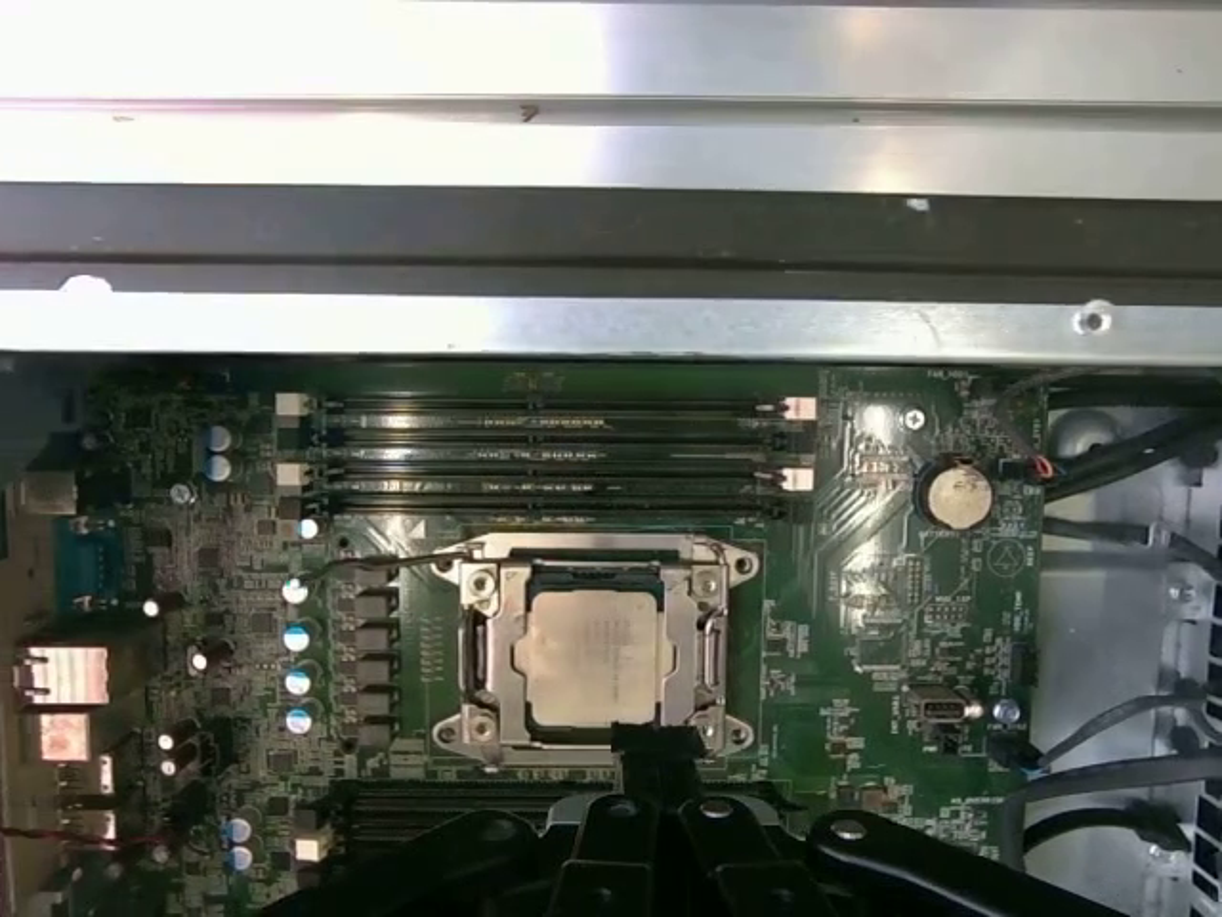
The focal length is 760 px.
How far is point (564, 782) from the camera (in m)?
0.246
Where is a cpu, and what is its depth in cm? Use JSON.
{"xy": [594, 660], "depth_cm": 23.6}
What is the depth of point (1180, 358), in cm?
8.9
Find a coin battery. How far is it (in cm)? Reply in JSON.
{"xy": [953, 495], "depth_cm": 23.6}
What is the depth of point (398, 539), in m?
0.240
